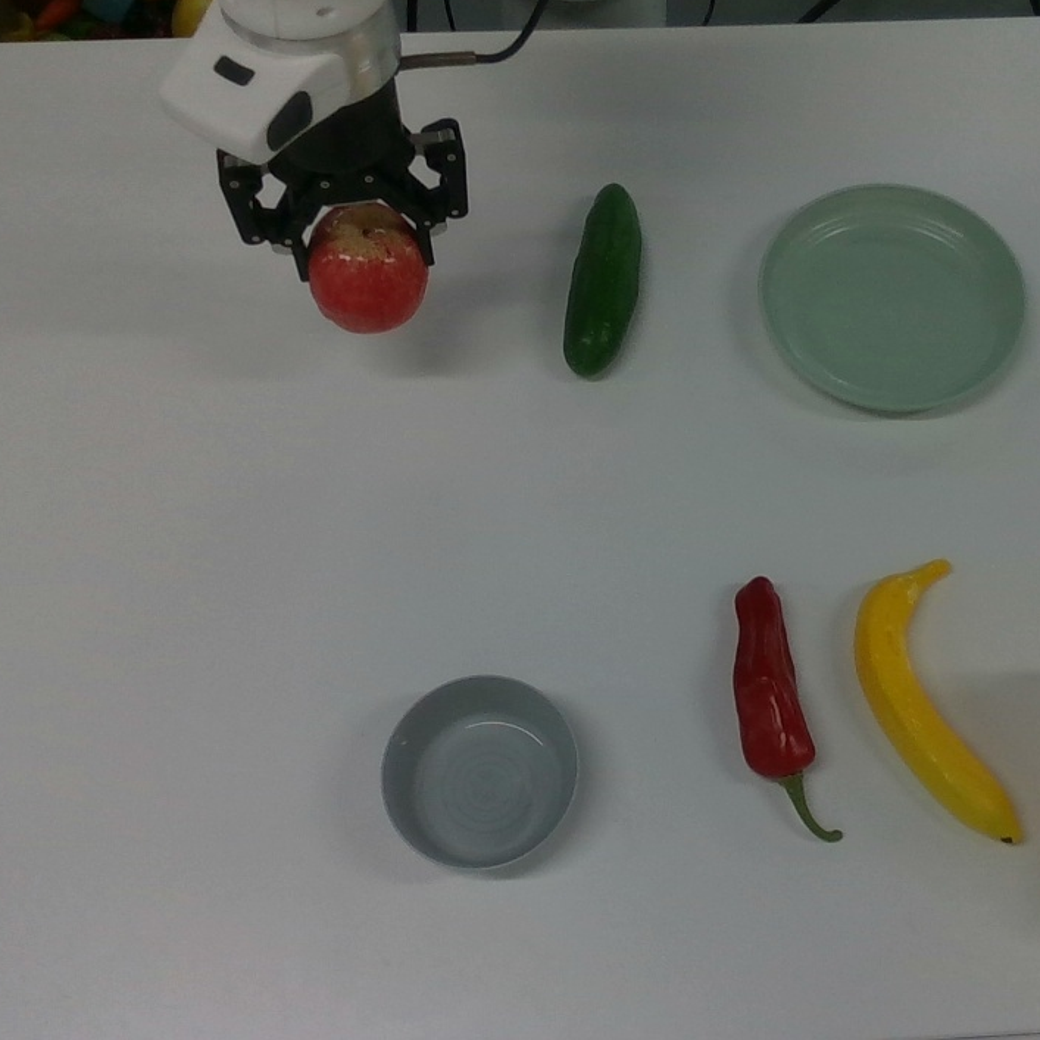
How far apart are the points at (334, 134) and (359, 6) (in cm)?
8.4
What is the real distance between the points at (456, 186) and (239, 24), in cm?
18.1
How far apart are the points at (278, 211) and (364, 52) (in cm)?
17.3
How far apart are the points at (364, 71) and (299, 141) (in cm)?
6.4
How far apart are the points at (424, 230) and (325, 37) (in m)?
0.194
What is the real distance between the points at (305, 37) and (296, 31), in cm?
0.6
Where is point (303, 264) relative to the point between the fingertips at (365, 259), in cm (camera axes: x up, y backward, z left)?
-0.8, 2.6, 3.3
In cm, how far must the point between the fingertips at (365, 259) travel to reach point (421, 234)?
4.9
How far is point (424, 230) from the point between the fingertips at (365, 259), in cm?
5.3
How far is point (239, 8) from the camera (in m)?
0.638
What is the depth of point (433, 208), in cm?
82.2
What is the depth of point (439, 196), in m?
0.820
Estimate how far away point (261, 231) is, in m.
0.796
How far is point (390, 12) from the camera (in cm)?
67.5
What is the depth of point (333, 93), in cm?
67.2
